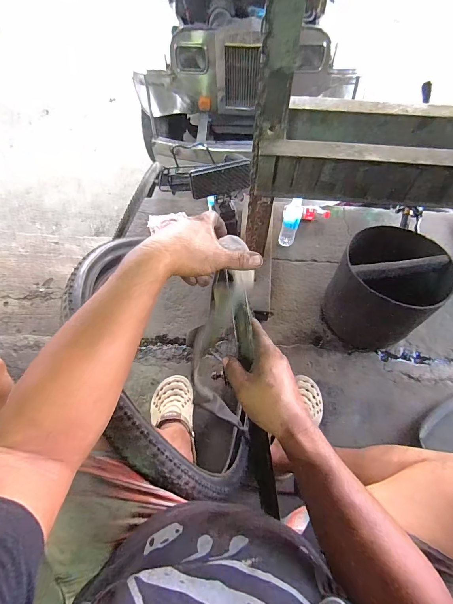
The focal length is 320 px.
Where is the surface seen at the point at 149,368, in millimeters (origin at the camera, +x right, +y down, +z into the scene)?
(-251, 215, 1028)

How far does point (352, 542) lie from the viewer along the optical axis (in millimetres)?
338

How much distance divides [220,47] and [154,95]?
52.6 centimetres

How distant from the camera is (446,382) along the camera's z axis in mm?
1013

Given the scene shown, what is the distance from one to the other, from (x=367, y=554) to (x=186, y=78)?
2621 mm

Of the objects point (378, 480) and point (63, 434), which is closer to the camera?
point (63, 434)

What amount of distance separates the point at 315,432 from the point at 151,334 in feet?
2.655

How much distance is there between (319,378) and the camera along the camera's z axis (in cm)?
99.9

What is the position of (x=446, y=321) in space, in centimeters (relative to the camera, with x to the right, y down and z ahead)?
(75.7, 6.9, 109.2)

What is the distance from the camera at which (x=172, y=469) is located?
506mm

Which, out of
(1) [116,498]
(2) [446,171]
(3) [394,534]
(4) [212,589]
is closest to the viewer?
(4) [212,589]

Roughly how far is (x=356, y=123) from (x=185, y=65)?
5.724 ft

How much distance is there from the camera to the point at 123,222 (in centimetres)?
125.9

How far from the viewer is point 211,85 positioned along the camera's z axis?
2.230 metres

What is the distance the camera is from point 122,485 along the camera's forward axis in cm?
46.2

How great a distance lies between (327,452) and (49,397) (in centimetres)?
30.0

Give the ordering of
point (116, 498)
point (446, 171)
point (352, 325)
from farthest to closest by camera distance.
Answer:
point (352, 325), point (446, 171), point (116, 498)

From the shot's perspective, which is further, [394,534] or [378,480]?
[378,480]

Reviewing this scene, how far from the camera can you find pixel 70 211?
253.5 cm

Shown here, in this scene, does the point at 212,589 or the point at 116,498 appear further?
the point at 116,498

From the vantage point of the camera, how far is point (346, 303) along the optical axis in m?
1.021

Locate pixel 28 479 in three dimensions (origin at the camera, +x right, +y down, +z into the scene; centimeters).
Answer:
(-16.5, 14.7, 26.4)

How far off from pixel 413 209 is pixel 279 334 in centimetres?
68.9
